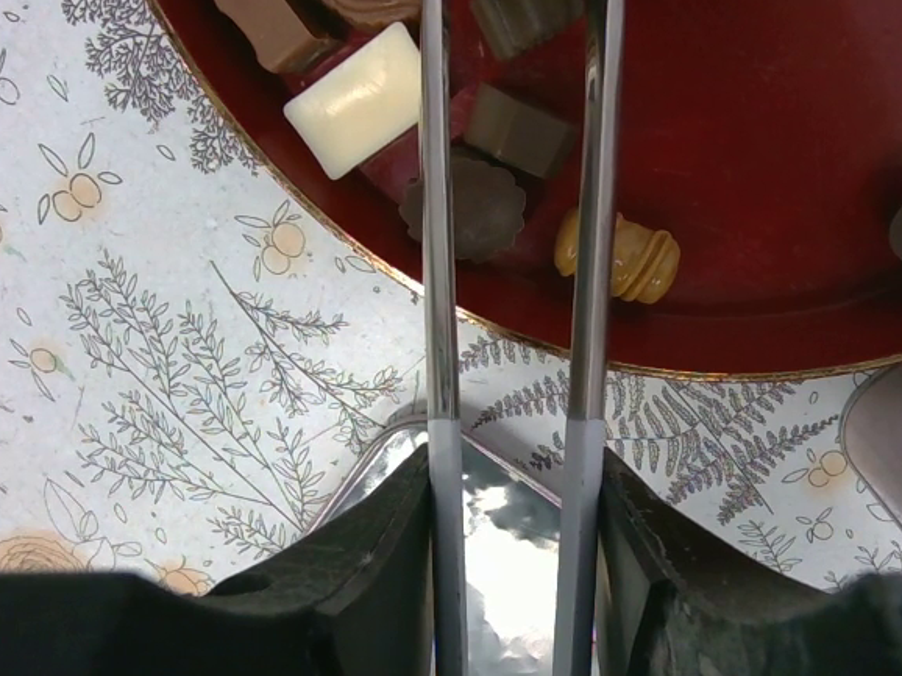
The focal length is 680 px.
Input: Guess how far the red round tray is from the lens. (Unit: mm) Answer in a sentence.
Output: I'd say 170 mm.
Input: Can you estimate how wide the chocolate at (515, 133) actually is? (Unit: mm) Tell me briefly.
Output: Something like 14 mm.
Input: please estimate depth for the chocolate at (515, 133)
(Unit: mm) Tell me briefly.
Output: 158 mm or so.
